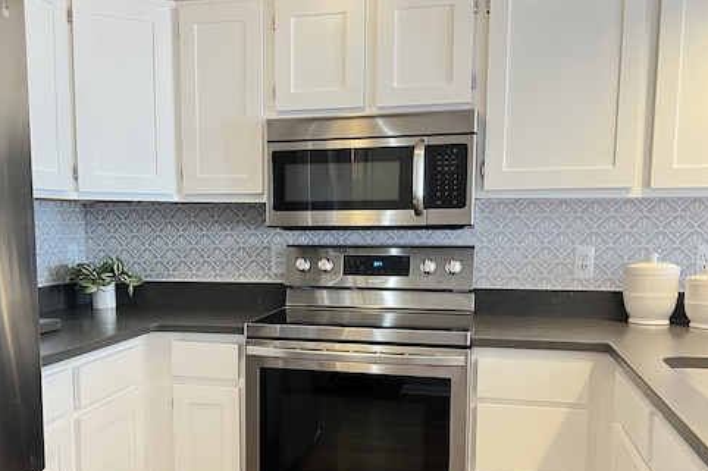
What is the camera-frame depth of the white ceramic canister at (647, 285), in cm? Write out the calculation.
Opposite edges: (651, 252), (651, 326)
Actual span across the line of sight ~ 25.6 cm
Apparent span = 326 - 252 = 74 px
Focal length ~ 710 px
Distance = focal length * actual span / apparent span = 710 * 25.6 / 74 = 245.6 cm
